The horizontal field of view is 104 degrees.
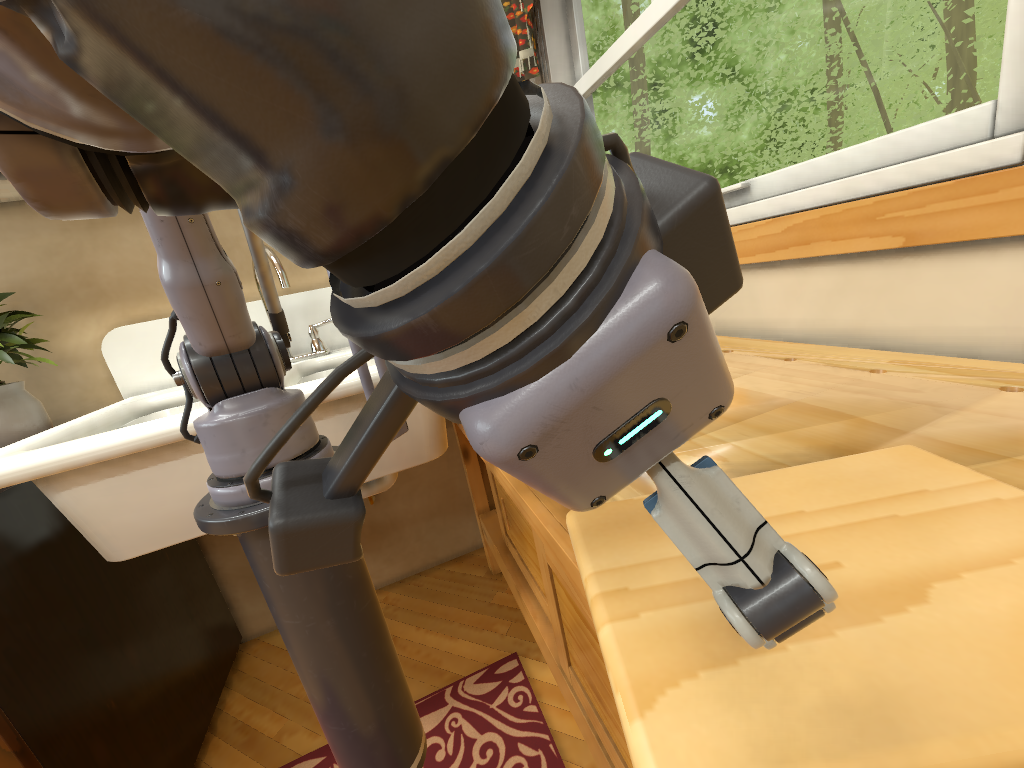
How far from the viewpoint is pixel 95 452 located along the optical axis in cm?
65.2

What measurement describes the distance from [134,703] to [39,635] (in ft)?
1.006

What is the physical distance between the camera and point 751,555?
3.83 inches

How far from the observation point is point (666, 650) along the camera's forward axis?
17.9 cm

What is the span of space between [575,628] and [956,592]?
0.610m

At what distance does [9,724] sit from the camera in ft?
2.197

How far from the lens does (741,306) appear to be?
75.1 cm

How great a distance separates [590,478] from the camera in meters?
0.089

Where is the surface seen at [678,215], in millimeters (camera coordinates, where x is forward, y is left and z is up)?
(83, -35, 35)

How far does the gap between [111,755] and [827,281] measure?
1.608 meters

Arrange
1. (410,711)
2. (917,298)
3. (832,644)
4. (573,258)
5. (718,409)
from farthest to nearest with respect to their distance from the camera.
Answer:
(410,711) → (917,298) → (832,644) → (718,409) → (573,258)

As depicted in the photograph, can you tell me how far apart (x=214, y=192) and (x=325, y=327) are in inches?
51.31

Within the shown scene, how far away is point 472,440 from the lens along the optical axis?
0.076 m

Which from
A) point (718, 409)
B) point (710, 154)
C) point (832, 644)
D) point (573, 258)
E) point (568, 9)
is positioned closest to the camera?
point (573, 258)

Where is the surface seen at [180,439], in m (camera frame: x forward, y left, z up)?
(0.692, 0.571, -0.096)

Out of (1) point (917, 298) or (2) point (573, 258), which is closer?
(2) point (573, 258)

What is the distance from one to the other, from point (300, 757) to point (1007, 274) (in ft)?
5.351

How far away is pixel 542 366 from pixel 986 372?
590 millimetres

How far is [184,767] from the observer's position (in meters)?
1.012

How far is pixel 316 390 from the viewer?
0.094 m

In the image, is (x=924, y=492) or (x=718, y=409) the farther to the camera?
(x=924, y=492)

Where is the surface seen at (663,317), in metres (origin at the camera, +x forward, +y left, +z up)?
(0.067, -0.025, 0.011)

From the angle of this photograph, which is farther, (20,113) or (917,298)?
(917,298)
